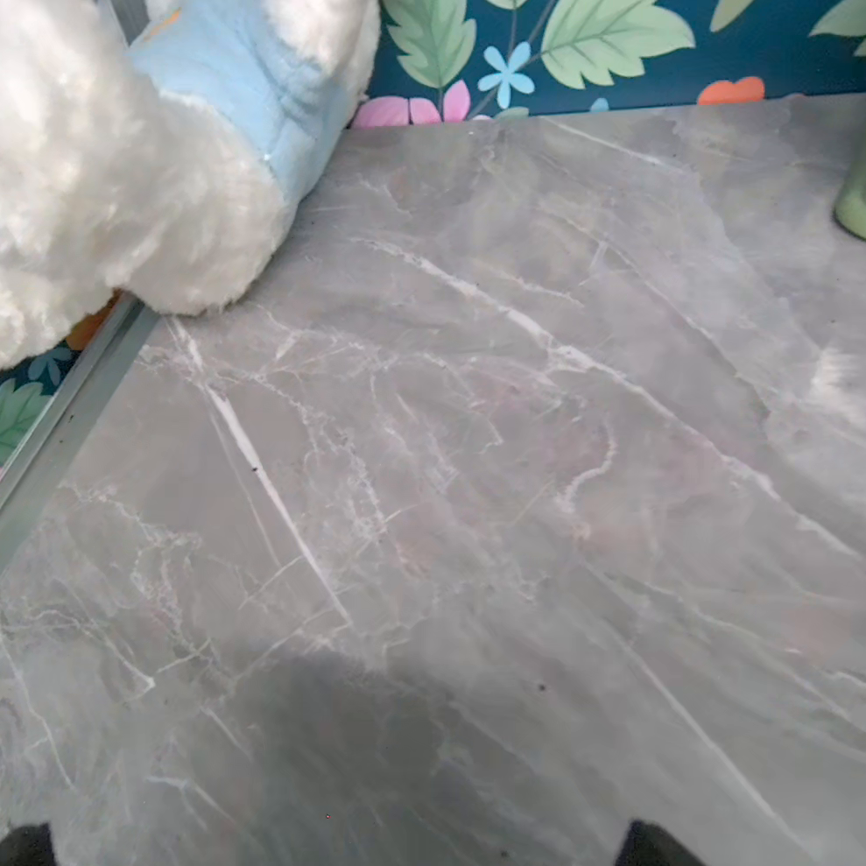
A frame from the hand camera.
(1) gripper has to go right for the white teddy bear located at (79, 174)?
[1] Yes
[2] No
Solution: 2
(2) Where along the depth axis is the white teddy bear located at (79, 174), counting from the camera?
[1] 21.4 cm
[2] 32.4 cm
Solution: 1
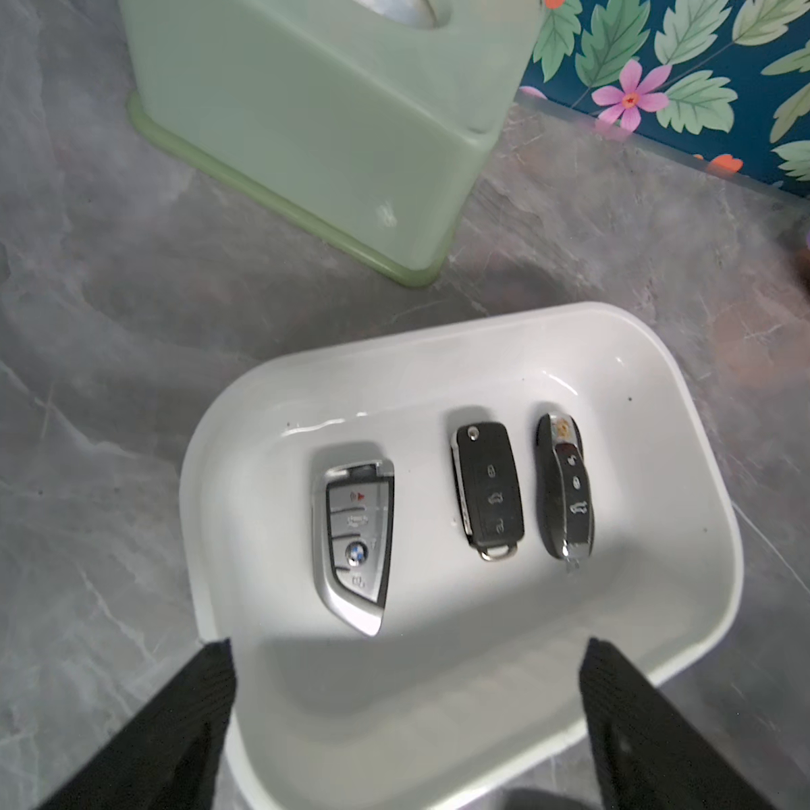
(3) gripper has to go right for the silver-faced car key located at (354, 543)?
[1] No
[2] Yes
Solution: 1
(4) Where along the depth axis is the glossy chrome-edged key located at (565, 484), counting from the camera?
[1] 25.0 cm
[2] 15.5 cm
[3] 9.6 cm
[4] 40.3 cm
Solution: 1
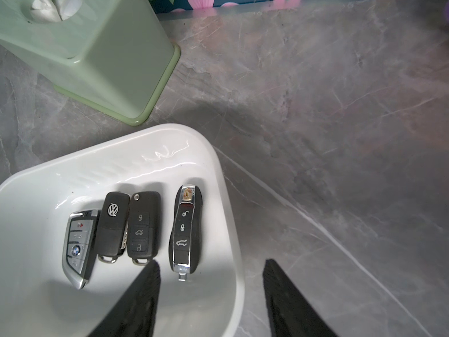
(5) gripper has to go right for the chrome-edged key located at (185, 231)?
[1] Yes
[2] No
Solution: 2
(6) Where along the depth axis is the chrome-edged key located at (185, 231), counting from the camera?
[1] 18.6 cm
[2] 34.5 cm
Solution: 1
